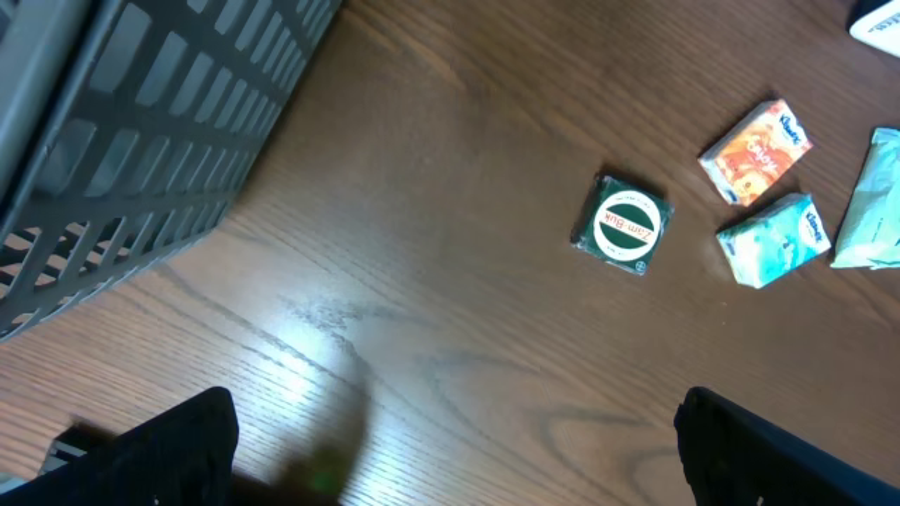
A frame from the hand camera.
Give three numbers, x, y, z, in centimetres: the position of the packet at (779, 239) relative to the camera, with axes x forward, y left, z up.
(36.7, -26.5, 1.2)
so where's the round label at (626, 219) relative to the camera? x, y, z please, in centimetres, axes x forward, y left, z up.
(36.2, -13.7, 2.7)
